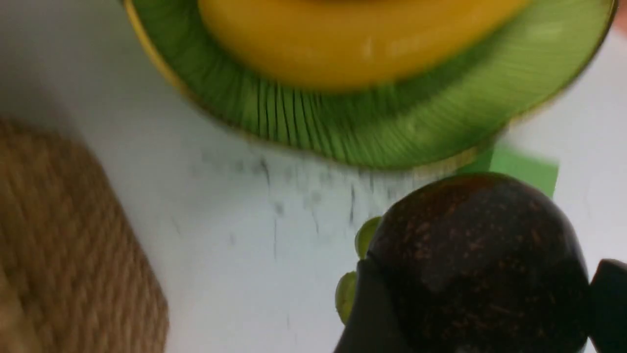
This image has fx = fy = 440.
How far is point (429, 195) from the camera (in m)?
0.114
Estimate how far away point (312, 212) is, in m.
0.233
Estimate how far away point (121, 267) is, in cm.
19.3
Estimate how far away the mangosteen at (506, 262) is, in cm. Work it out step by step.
Real size ≈ 5.2 cm
Opposite edges: (374, 262), (584, 262)
Size in pixels = 584 − 374 = 210 px
Depth = focal length × real size ÷ size in pixels = 440 × 5.2 ÷ 210 = 10.9 cm
